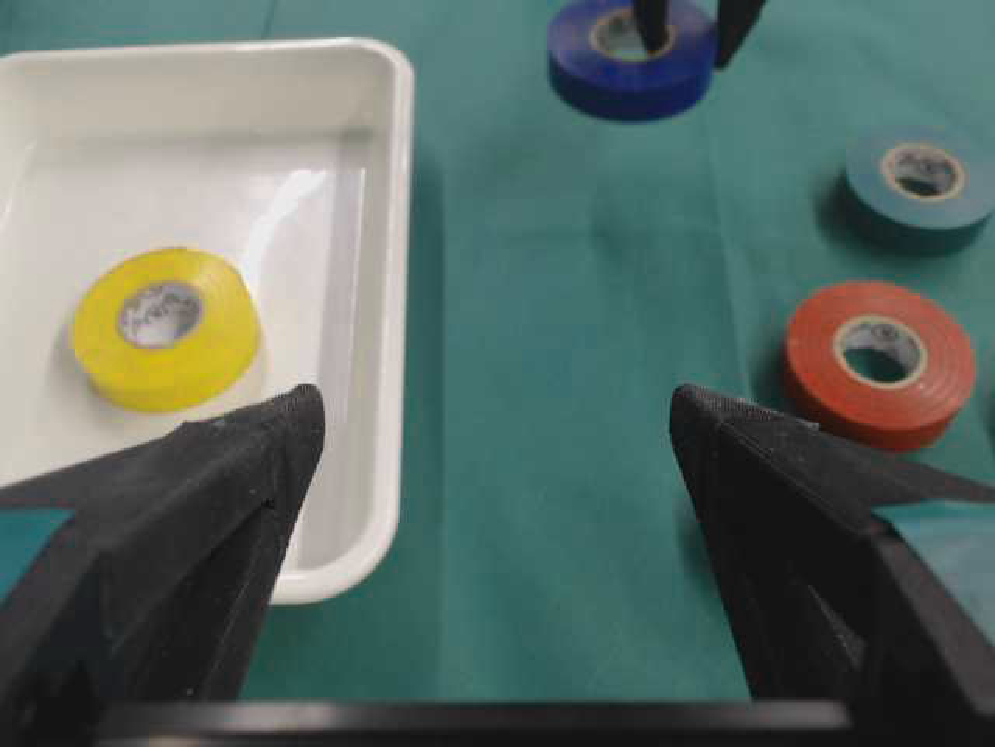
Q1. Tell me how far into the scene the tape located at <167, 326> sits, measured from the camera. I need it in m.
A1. 0.42 m

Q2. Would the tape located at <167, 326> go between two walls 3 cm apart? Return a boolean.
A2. false

